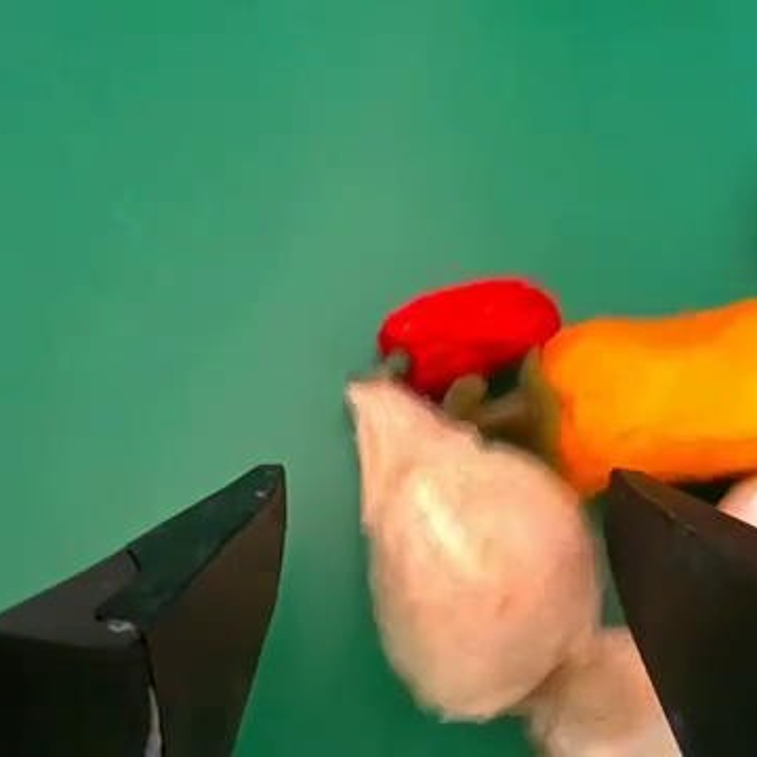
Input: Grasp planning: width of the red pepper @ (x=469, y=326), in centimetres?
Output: 1.8 cm.
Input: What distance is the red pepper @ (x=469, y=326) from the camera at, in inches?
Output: 5.3 in.
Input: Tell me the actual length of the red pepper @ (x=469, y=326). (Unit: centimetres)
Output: 3.2 cm.
